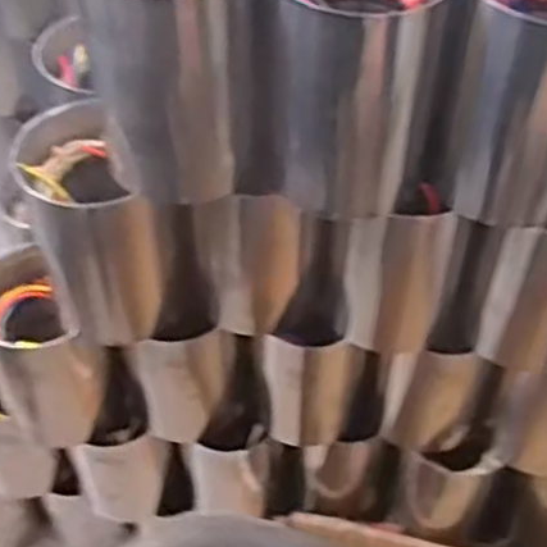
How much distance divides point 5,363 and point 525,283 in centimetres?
35.0

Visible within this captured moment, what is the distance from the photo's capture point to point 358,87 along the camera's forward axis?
1.383 ft

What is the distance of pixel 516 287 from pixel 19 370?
33.9 cm

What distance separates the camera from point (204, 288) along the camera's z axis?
56.2 cm

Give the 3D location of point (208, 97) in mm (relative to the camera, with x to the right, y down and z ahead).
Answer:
(-34, -90, 440)

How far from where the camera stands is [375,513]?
78.3cm

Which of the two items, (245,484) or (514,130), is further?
(245,484)

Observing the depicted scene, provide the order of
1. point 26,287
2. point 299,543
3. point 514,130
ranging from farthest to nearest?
point 26,287 → point 514,130 → point 299,543

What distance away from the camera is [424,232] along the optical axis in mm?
495

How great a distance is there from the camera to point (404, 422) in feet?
2.17

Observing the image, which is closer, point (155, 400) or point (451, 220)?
point (451, 220)

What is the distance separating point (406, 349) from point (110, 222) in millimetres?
217

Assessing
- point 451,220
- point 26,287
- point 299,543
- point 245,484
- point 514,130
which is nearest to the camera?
point 299,543

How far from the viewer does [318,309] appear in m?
0.58

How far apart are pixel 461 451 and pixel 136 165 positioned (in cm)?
36.3

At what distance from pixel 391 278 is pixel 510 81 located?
16.3 centimetres

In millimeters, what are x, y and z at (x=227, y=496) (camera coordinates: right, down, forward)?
(-37, 179, 708)

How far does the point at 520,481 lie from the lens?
0.69m

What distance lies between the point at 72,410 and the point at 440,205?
12.69 inches

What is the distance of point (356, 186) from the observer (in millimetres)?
469

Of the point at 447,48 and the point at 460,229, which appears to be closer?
the point at 447,48

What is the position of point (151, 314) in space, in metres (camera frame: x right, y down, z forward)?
(-0.079, 0.026, 0.568)

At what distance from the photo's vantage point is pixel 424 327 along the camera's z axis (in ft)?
1.85
